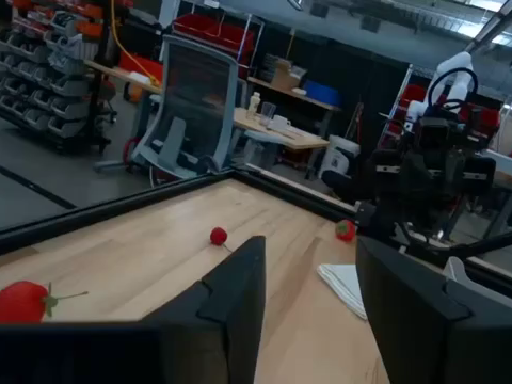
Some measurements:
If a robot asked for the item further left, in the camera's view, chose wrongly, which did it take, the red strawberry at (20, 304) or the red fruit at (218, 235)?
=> the red fruit
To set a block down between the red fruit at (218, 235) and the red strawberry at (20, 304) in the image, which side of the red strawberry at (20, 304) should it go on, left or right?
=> right
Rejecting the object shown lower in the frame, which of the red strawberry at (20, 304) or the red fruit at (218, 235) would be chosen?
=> the red fruit
